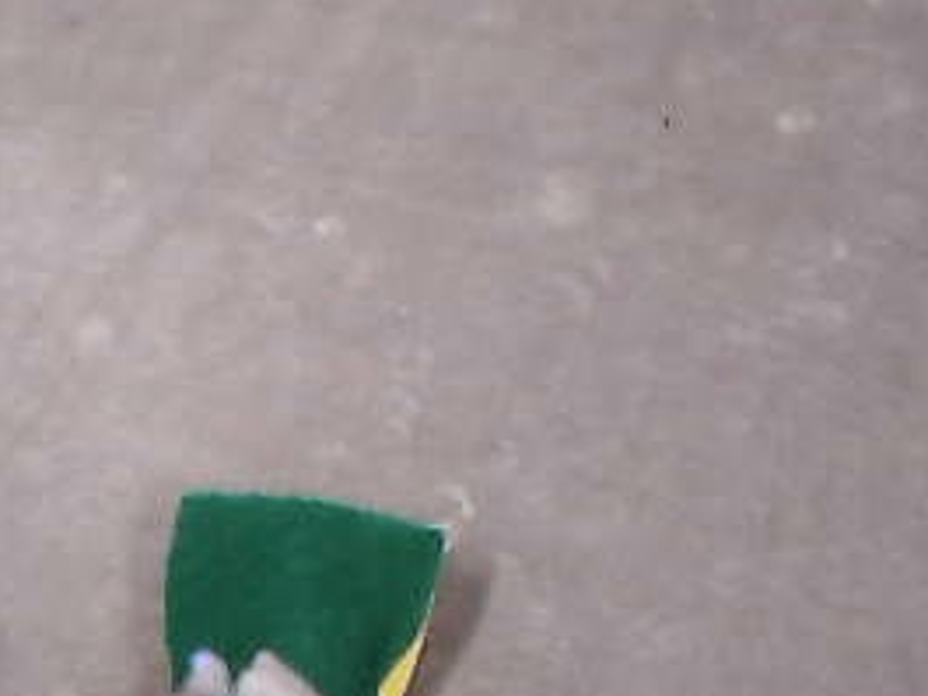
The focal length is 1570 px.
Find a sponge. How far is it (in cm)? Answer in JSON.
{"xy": [323, 585], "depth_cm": 36.9}
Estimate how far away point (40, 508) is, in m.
0.439
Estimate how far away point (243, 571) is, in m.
0.373
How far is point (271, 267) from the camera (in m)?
0.499
